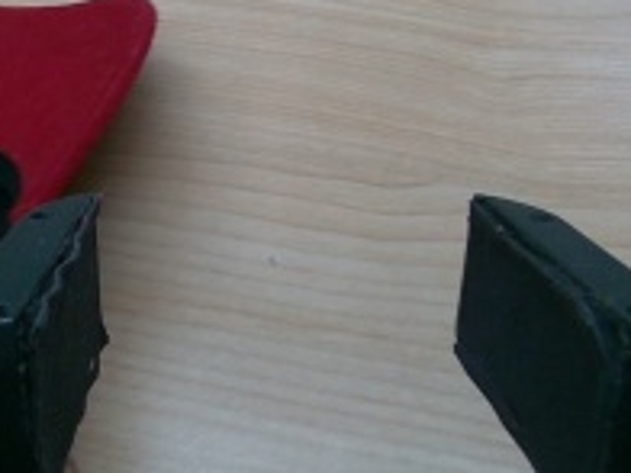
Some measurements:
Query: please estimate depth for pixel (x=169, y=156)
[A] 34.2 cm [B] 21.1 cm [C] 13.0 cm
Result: [B]
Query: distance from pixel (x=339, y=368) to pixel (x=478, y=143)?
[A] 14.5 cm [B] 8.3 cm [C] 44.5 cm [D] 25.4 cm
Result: [B]
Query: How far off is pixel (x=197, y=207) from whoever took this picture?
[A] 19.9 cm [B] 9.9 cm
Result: [A]
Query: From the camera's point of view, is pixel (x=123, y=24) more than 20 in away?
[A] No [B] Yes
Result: [A]
